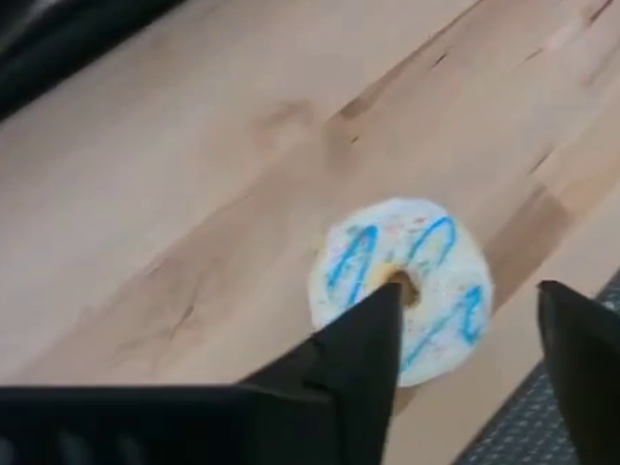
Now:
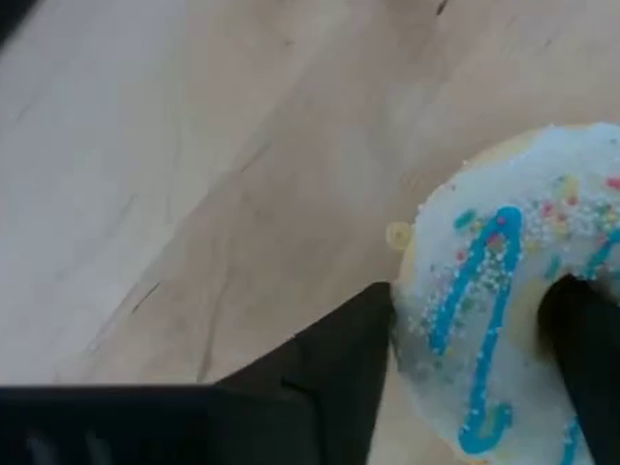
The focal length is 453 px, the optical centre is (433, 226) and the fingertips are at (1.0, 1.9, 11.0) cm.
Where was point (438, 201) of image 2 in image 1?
[339, 224]
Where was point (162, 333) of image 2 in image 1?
[162, 291]
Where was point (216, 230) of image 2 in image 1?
[212, 235]
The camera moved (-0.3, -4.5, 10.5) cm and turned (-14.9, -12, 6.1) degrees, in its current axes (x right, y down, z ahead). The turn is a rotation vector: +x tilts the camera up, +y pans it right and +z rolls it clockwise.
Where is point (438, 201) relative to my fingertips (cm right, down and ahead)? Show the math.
Same point in image 1: (339, 224)
Lens distortion: small
With the camera's turn undone = (339, 224) rotated by (14.9, 12, -6.1) degrees = (428, 110)
Disparity in y = 110 - 201 = -91 px
Pixels from centre = 110 - 226 = -116 px
Depth = (focal length * move down - pixels from centre * move ahead) / disparity = (453 * (-4.5) - (-116) * 10.5) / (-91) = (-2038.5 - (-1218)) / (-91) = -820.5 / (-91) = 9.0 cm
Right of the camera = (x - centre x) * depth / focal length = (438 - 433) * 9.0 / 453 = 0.1 cm
Down from the camera = (y - centre y) * depth / focal length = (201 - 226) * 9.0 / 453 = -0.5 cm
Offset = (right, down, depth) - fingertips = (0.1, -0.5, 9.0) - (1.0, 1.9, 11.0) = (-0.9, -2.4, -2.0) cm
Between the fingers? no
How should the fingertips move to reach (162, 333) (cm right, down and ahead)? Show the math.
Same point in image 1: (162, 291)
Lens distortion: small
With the camera's turn undone = (162, 291) rotated by (14.9, 12, -6.1) degrees = (281, 193)
Disparity in y = 193 - 333 = -140 px
Pixels from centre = 193 - 226 = -33 px
Depth = (focal length * move down - pixels from centre * move ahead) / disparity = (453 * (-4.5) - (-33) * 10.5) / (-140) = (-2038.5 - (-346.5)) / (-140) = -1692 / (-140) = 12.1 cm
Right of the camera = (x - centre x) * depth / focal length = (162 - 433) * 12.1 / 453 = -7.2 cm
Down from the camera = (y - centre y) * depth / focal length = (333 - 226) * 12.1 / 453 = 2.9 cm
Offset = (right, down, depth) - fingertips = (-7.2, 2.9, 12.1) - (1.0, 1.9, 11.0) = (-8.2, 1.0, 1.1) cm
Between the fingers? no
